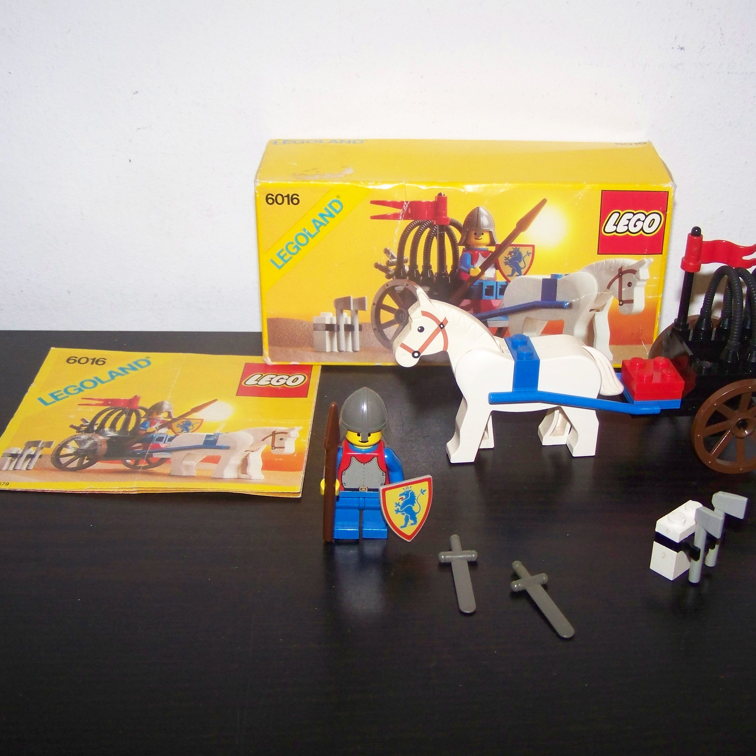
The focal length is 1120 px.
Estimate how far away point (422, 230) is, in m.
0.396
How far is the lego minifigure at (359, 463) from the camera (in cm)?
31.5
